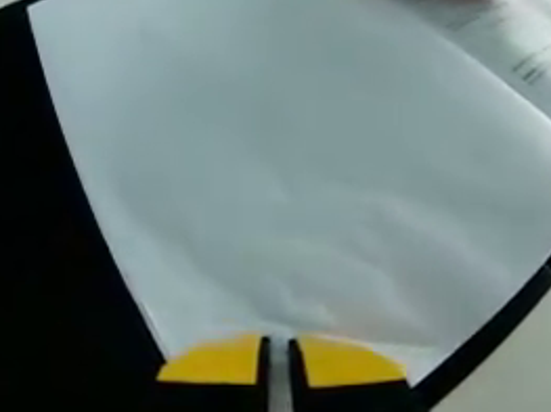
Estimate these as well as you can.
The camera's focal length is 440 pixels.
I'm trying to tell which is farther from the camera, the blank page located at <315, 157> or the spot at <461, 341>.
blank page located at <315, 157>
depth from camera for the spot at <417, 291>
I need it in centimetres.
13.9
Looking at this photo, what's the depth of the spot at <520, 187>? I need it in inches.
6.2
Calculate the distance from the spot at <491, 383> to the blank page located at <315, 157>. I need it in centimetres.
10.5
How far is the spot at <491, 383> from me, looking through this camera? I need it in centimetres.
12.3
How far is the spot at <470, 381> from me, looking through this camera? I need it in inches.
4.9
